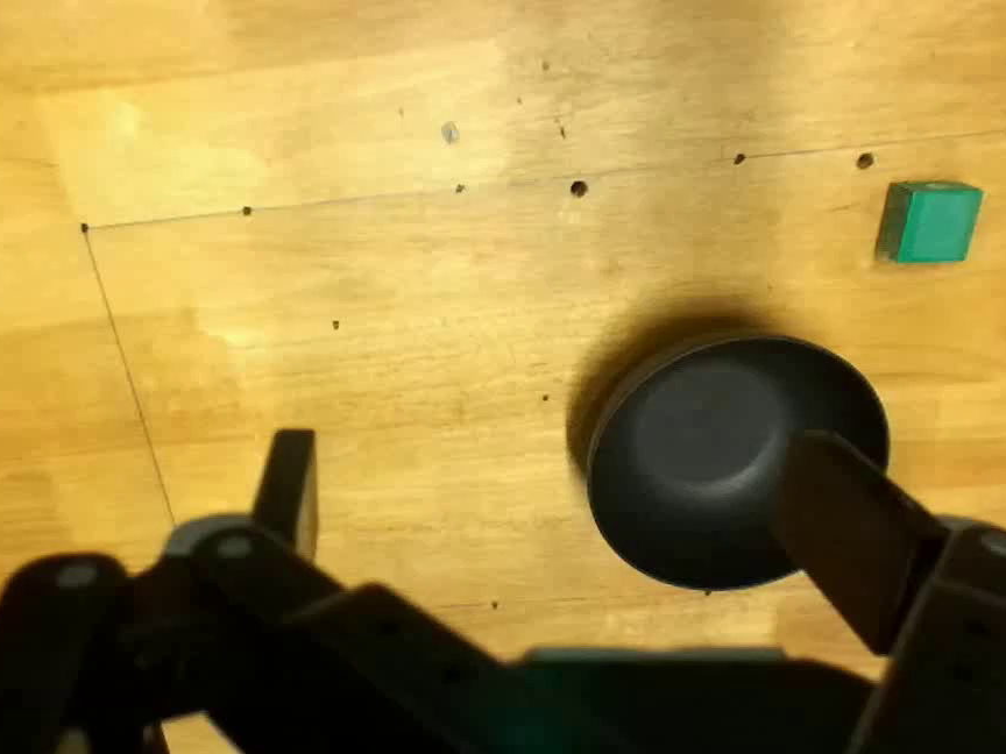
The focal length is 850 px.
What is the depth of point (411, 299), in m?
0.527
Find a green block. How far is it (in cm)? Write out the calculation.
Location: (936, 225)
Edges: (929, 180), (929, 263)
Size in the image = 263 - 180 = 83 px
True size ≈ 4.5 cm
Distance = focal length · true size / size in the image = 850 · 4.5 / 83 = 46.1 cm
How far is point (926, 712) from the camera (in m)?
0.079
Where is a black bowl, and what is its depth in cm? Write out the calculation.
Location: (703, 424)
Edges: (629, 565), (822, 347)
Size in the image = √((822 - 629)² + (565 - 347)²) = 291 px
True size ≈ 16.6 cm
Distance = focal length · true size / size in the image = 850 · 16.6 / 291 = 48.5 cm
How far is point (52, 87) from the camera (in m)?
0.492
